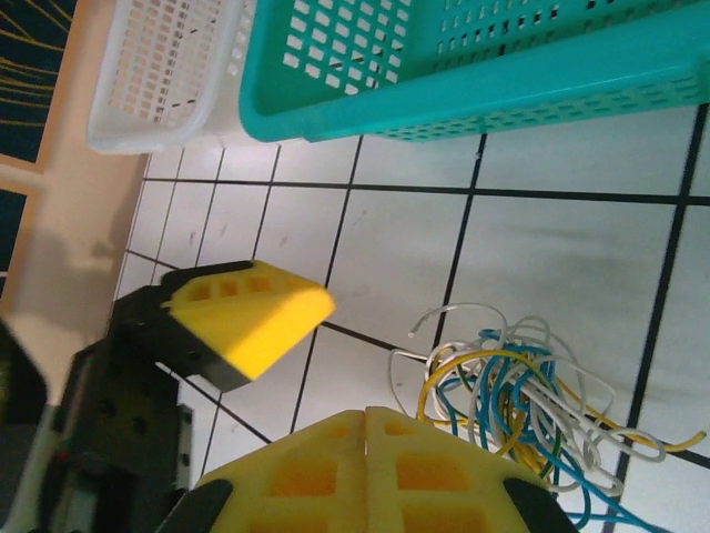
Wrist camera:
Camera distance of the point at 591,211? No need to be exact. 0.20 metres
Could you figure out which of the point at 129,123 and the point at 531,373 is farther away? The point at 129,123
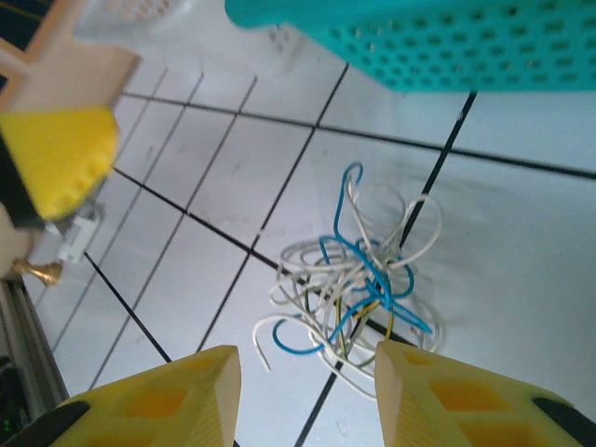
Camera distance of the point at 169,101? No need to be exact. 0.43 metres
Could you figure out which of the point at 296,294 and the point at 237,62 is farther away? The point at 237,62
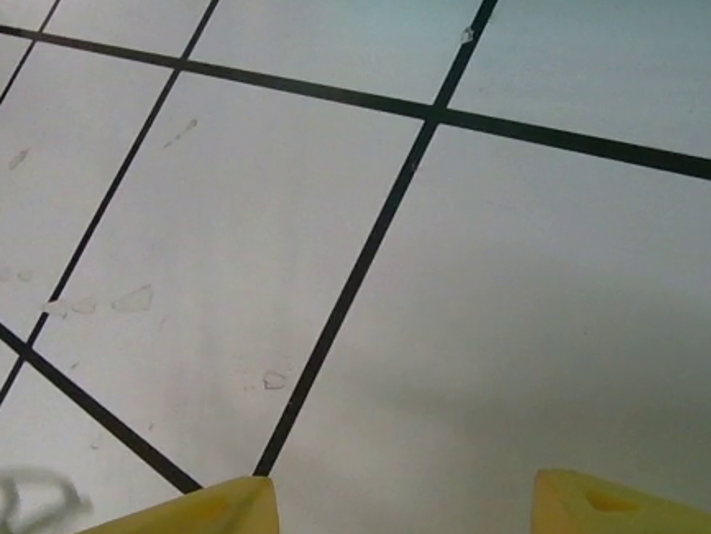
Camera distance of the point at 444,270? No need to be exact. 0.13 metres
Could you figure out which of the point at 396,483 and the point at 256,250 is farther away? The point at 256,250
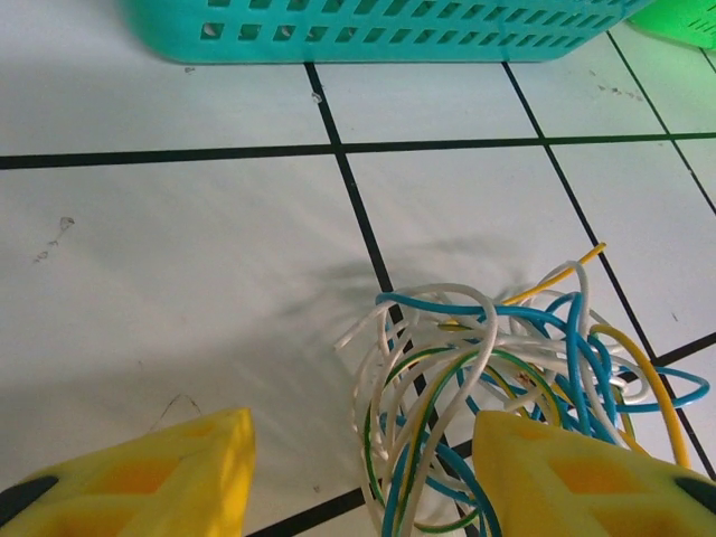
Camera distance of the point at 483,280? No need to be exact. 0.15 metres
Could you figure out which of the point at 439,25 and the point at 134,442 is farther away? The point at 439,25
